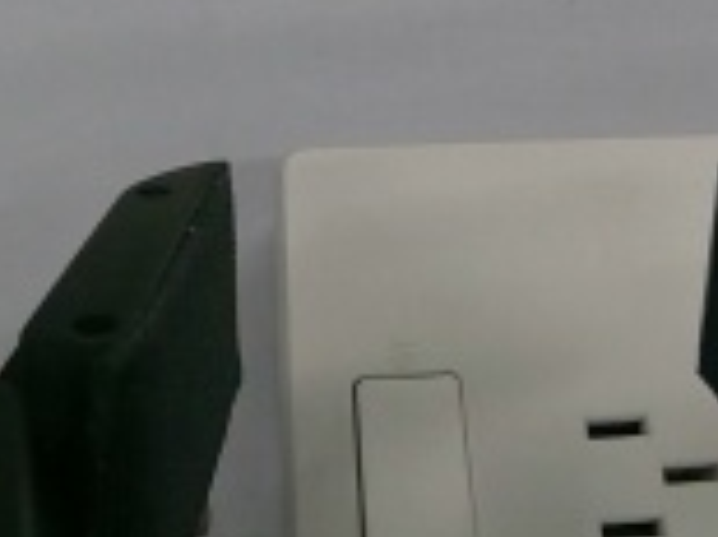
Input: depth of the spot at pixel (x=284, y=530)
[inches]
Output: Somewhere near 5.3 inches.
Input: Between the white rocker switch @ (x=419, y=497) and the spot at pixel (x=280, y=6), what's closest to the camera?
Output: The white rocker switch @ (x=419, y=497) is closer to the camera.
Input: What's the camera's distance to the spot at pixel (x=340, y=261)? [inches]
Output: 5.4 inches from the camera.
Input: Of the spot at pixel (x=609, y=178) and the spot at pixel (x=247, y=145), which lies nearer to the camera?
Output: The closer one is the spot at pixel (x=609, y=178).
